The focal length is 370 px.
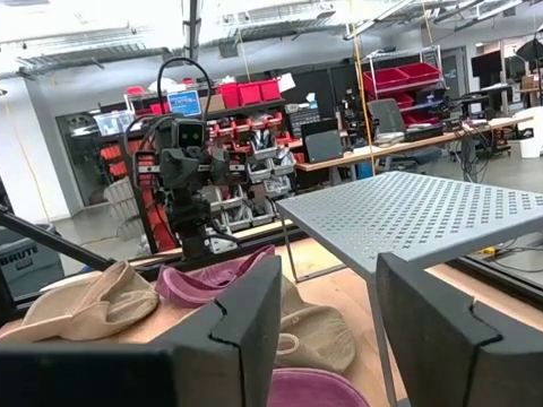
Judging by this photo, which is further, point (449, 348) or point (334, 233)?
point (334, 233)

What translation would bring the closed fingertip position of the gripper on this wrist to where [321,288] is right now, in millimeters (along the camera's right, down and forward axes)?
(62, 113, 449)

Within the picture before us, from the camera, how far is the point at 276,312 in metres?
0.088

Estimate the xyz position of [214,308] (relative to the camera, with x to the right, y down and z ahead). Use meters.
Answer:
(-0.011, 0.020, 0.070)

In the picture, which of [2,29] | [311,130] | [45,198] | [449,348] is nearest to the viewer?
[449,348]

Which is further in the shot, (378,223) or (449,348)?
(378,223)

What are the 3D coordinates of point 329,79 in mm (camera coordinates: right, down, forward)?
(825, -1738, 5065)

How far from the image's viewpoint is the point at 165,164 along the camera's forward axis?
0.563m

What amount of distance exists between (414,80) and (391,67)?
0.397 meters

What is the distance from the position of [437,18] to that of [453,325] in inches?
240.55

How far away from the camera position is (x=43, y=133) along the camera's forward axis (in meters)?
5.036

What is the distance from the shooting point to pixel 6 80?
4.908 m

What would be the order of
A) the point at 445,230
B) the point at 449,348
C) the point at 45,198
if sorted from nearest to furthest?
the point at 449,348
the point at 445,230
the point at 45,198

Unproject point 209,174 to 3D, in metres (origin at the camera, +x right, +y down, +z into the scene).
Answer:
(-0.100, -0.047, 0.605)

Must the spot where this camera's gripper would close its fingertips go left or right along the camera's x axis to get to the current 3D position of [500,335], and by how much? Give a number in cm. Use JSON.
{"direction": "right", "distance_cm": 2.1}

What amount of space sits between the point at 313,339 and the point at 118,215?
2.696 m

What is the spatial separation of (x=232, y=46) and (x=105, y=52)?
1.694 meters

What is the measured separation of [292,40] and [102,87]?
2.743 metres

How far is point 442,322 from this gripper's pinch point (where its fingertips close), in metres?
0.046

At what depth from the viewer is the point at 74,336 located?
0.539 m

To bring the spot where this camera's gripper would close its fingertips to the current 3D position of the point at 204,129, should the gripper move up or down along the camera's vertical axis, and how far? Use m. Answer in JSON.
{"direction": "up", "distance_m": 0.143}

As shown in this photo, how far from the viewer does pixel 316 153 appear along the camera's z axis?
2.461 m

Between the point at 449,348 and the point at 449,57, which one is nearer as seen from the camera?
the point at 449,348

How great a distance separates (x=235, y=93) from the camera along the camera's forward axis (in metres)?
2.348

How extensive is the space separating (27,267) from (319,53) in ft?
15.841

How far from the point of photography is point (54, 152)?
5.091m

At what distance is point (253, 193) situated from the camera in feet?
8.155
